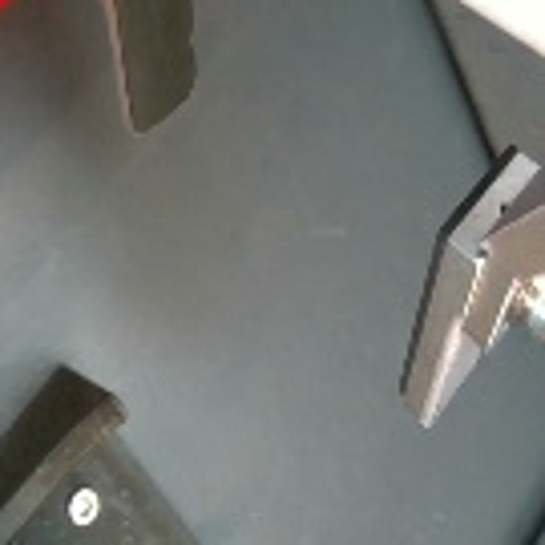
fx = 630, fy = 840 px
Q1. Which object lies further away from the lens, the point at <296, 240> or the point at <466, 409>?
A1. the point at <466, 409>

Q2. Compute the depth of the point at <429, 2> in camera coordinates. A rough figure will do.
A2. about 312 millimeters

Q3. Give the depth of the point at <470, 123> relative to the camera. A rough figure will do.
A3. about 325 millimeters

